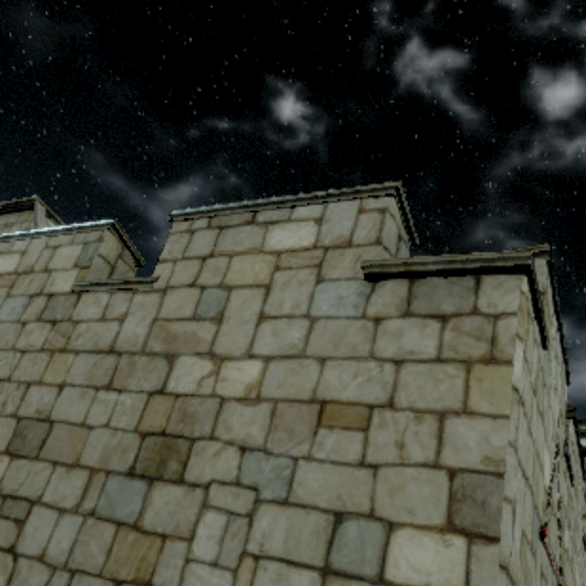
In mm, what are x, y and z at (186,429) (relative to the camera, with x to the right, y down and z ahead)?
(-833, 1068, 4608)

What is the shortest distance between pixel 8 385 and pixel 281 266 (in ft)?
9.96

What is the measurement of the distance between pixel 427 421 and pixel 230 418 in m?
1.44

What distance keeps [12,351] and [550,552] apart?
17.8 ft

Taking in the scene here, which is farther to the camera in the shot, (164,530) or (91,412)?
(91,412)

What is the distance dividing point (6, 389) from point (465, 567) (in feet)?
14.8

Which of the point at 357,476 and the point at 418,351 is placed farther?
the point at 418,351

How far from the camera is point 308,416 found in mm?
4272

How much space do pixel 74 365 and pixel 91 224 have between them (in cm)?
191

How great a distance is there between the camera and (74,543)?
4.39 m

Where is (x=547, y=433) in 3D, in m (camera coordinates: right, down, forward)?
(2.07, 1.18, 5.29)

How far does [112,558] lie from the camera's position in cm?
420

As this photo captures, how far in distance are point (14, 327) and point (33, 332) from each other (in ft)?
1.20

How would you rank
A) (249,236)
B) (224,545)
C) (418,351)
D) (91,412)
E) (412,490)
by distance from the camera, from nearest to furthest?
(412,490) < (224,545) < (418,351) < (91,412) < (249,236)

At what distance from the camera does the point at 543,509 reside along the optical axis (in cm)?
499

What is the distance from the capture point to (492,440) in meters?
3.71

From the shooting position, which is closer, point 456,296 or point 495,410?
point 495,410

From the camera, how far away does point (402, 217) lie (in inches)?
209

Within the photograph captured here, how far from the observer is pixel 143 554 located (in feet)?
13.5

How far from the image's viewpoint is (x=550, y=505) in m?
5.46

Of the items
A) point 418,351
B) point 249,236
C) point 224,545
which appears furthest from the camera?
point 249,236

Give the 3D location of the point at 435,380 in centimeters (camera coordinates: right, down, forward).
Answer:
(90, 58, 407)

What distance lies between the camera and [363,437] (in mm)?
4026
